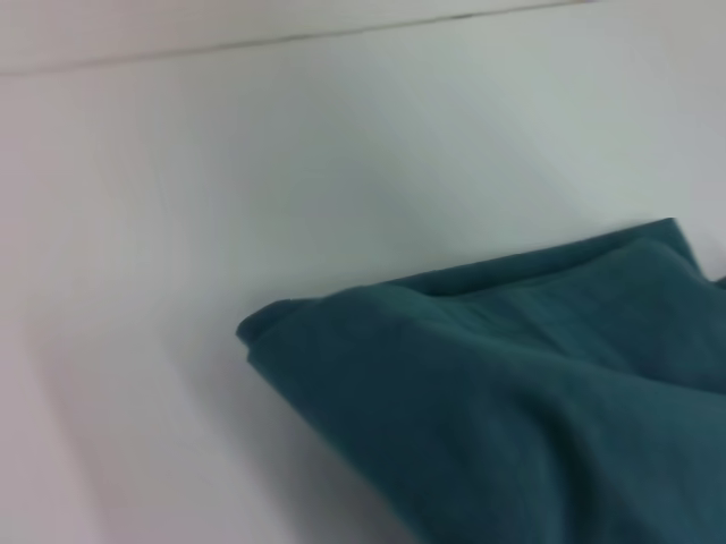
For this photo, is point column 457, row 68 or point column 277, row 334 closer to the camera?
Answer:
Going with point column 277, row 334.
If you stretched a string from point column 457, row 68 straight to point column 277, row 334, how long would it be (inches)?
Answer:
7.3 inches or so.
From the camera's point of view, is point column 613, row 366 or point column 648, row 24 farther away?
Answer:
The farther one is point column 648, row 24.
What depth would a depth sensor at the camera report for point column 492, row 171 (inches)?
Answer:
Looks like 13.0 inches.
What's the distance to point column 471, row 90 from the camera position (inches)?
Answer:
13.9 inches or so.
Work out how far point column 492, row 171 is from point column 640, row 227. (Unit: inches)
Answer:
Approximately 3.3 inches.
